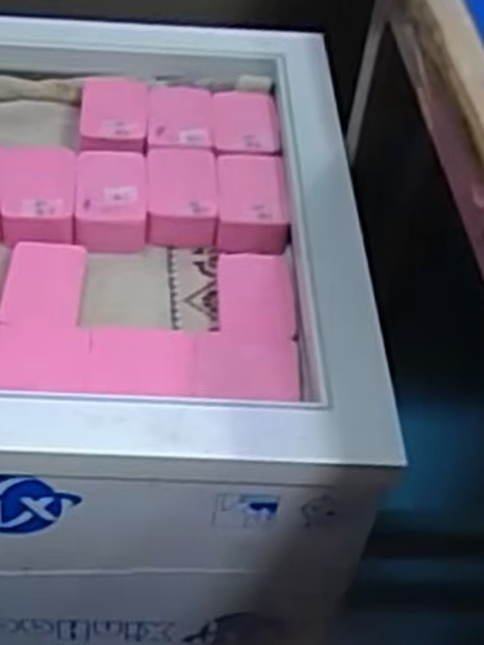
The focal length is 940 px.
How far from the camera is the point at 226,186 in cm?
62.9

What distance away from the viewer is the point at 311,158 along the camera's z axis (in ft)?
2.088

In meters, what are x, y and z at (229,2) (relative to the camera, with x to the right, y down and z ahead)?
(-0.013, -0.281, 0.857)

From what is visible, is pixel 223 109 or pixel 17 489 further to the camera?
pixel 223 109

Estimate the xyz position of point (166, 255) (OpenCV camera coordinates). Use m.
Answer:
(-0.049, -0.042, 0.605)

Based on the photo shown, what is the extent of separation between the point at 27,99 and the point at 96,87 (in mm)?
54

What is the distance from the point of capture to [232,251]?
1.989 ft

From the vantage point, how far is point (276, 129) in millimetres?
676

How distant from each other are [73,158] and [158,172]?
5.7cm

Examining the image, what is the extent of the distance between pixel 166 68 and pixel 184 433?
1.125 feet

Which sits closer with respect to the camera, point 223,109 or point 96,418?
point 96,418

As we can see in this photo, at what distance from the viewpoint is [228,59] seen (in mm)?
707

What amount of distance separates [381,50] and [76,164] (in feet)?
0.656

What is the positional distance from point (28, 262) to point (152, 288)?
0.259 ft

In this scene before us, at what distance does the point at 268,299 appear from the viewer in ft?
1.863

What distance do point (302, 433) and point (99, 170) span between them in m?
0.248

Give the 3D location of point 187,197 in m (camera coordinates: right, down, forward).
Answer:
(-0.036, -0.079, 0.608)

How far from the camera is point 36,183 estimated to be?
591 mm

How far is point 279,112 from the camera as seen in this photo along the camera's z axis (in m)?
0.686

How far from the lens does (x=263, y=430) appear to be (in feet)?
1.533
